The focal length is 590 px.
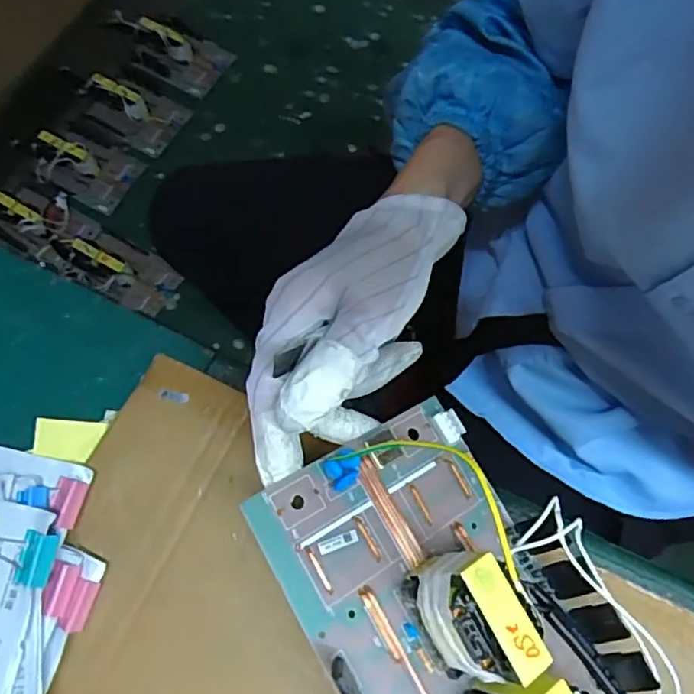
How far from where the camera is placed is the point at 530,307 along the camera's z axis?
412mm

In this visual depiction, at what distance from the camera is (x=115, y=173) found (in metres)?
1.010

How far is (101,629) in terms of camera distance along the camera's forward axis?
1.016ft

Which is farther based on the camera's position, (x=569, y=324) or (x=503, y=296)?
(x=503, y=296)

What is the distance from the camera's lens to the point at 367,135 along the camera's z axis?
1045mm

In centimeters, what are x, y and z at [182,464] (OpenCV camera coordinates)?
(-9.4, 6.7, 34.1)

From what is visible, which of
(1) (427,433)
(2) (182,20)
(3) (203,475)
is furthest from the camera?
(2) (182,20)

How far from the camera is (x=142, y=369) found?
1.200ft

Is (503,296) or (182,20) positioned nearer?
(503,296)

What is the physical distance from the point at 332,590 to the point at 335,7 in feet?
3.757

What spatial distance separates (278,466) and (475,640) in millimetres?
103

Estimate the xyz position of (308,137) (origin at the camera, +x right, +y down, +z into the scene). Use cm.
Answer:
(-6.8, -36.9, 104.4)

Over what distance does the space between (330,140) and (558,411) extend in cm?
77.3

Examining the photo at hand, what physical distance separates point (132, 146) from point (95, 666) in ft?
2.991

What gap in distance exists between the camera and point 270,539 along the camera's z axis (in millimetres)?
248

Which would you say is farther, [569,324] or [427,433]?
[569,324]

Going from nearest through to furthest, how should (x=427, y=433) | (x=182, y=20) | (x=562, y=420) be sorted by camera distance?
1. (x=427, y=433)
2. (x=562, y=420)
3. (x=182, y=20)

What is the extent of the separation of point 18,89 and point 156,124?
0.695 feet

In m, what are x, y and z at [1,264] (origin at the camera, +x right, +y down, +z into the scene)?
(-0.234, -0.056, 0.403)

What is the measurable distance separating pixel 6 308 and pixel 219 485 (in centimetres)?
19.3

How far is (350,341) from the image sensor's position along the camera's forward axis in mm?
250

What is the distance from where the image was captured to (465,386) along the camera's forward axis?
47.3 cm

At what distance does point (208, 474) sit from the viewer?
1.106ft
